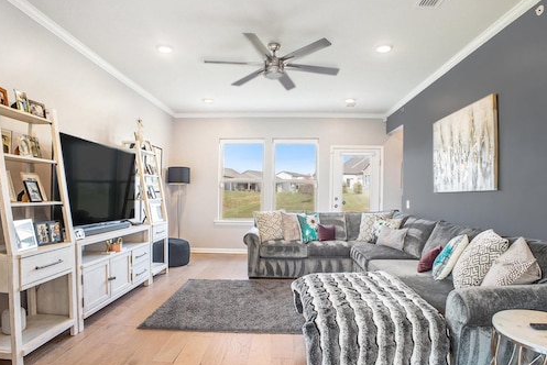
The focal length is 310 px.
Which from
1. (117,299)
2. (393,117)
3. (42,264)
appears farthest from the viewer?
(393,117)

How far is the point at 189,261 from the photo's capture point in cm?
511

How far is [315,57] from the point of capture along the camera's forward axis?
3.45 m

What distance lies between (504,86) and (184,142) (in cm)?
497

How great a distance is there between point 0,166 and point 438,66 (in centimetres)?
419

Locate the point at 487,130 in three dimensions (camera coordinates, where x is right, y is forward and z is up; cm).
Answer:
(195, 274, 47)

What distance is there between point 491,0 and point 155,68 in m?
3.44

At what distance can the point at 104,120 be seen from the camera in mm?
3766

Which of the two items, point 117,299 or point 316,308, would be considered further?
point 117,299

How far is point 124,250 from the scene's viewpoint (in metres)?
3.31

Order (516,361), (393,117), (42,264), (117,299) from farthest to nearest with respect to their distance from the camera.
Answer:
(393,117), (117,299), (42,264), (516,361)

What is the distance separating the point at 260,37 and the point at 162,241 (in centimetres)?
307

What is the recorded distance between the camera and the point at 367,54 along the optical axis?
131 inches

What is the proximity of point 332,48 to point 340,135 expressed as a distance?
2694mm

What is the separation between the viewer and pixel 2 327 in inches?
87.3

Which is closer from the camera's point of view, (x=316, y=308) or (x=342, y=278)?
(x=316, y=308)

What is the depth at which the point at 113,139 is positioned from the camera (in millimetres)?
3975

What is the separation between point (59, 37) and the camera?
3025mm

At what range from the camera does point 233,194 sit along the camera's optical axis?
19.5 ft

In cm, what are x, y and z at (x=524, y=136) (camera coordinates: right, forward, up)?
(196, 234, 36)

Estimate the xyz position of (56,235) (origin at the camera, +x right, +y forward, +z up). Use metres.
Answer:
(-1.67, 2.42, -0.42)

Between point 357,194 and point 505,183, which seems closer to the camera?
point 505,183

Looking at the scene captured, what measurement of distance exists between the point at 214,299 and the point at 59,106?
8.06ft
